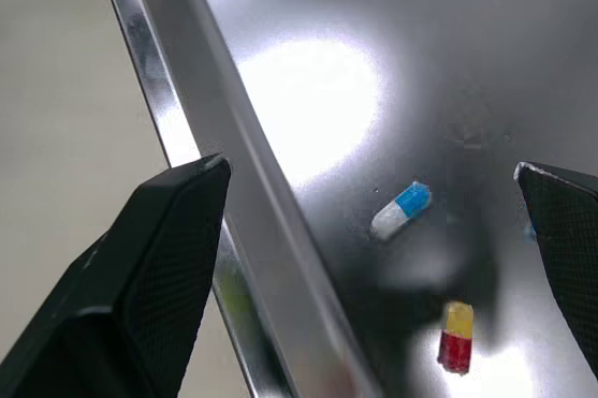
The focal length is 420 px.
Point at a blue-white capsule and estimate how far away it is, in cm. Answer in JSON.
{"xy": [413, 200], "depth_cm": 14.5}
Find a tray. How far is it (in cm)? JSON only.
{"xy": [359, 39], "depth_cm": 16.8}
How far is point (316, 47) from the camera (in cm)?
16.8
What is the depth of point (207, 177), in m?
0.086
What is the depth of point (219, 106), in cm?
15.1
